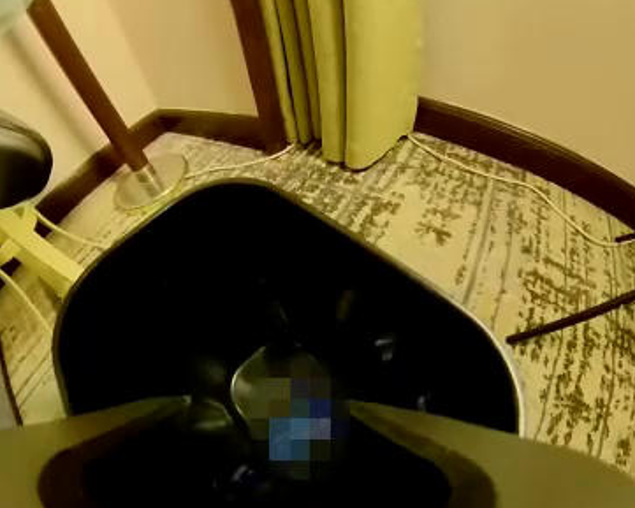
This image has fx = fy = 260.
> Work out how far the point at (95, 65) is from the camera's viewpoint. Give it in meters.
0.596 meters
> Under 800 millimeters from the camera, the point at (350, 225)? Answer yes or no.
yes
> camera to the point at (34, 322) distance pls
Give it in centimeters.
43.5 centimeters
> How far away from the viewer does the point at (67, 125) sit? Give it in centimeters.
59.7 centimeters
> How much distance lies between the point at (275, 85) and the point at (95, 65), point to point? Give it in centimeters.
65.8 centimeters
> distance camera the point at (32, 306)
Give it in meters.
0.312 meters
